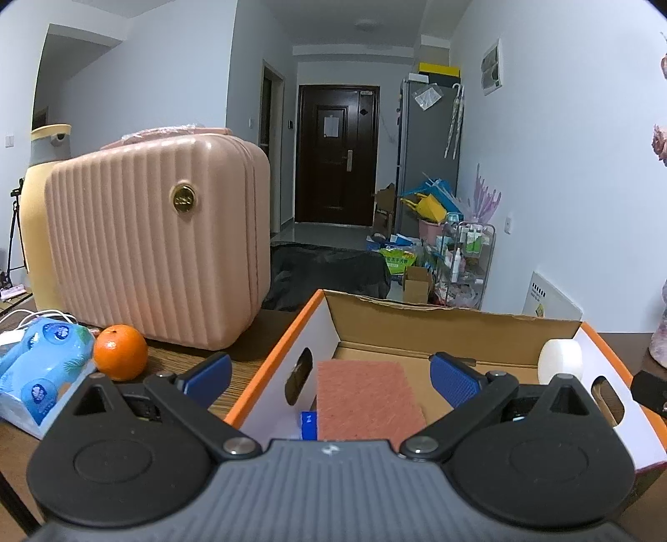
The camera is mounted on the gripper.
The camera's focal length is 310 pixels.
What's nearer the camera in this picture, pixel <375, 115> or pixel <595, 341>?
Pixel <595, 341>.
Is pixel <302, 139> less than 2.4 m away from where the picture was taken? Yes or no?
No.
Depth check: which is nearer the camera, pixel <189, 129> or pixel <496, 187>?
Pixel <189, 129>.
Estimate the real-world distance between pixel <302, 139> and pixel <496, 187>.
3.36 m.
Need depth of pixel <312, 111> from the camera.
4.15 m.
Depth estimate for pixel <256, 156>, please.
0.32 m.
